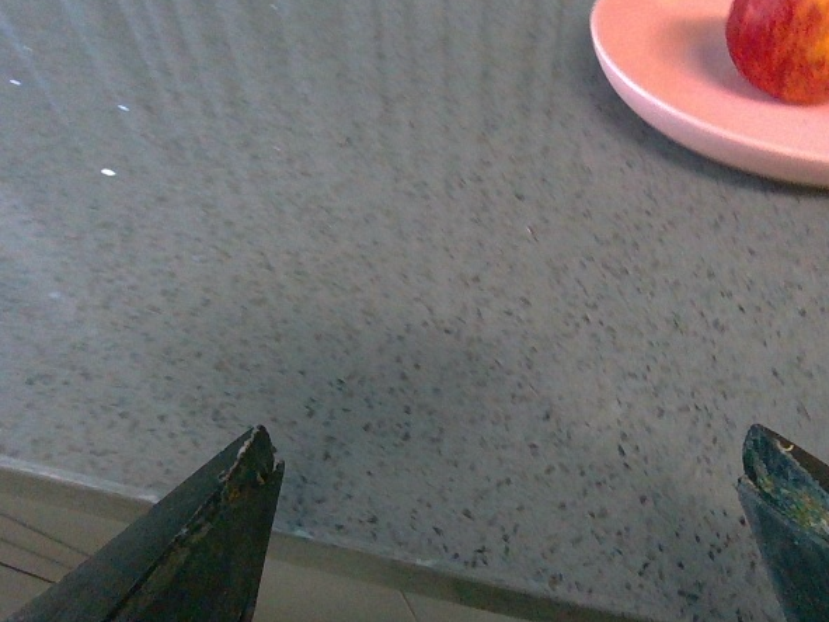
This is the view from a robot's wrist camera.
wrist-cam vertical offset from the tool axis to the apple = Up by 5.6 cm.
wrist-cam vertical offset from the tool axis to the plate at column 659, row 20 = Up by 5.7 cm.
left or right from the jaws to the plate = Right.
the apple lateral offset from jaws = Right by 13.2 cm.
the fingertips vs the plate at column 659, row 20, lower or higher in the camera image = Lower.
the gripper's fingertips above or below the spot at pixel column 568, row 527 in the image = Above.
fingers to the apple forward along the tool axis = 16.4 cm.
